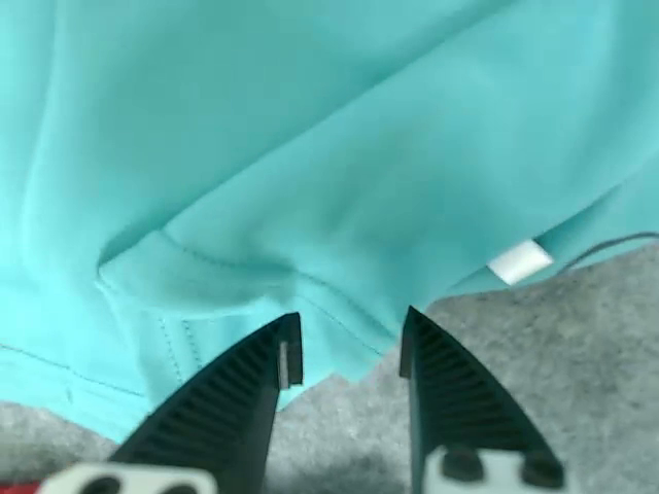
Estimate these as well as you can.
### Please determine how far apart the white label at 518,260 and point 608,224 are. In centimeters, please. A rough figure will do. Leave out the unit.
3

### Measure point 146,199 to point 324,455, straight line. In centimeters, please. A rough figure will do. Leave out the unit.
12

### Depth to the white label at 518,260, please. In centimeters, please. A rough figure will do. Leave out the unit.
13

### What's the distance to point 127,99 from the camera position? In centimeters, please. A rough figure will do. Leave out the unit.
12

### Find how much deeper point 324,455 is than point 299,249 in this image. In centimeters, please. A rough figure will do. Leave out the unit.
4

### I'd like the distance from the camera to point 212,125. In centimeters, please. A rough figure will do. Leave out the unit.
12

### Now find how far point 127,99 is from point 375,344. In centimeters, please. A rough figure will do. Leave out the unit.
10

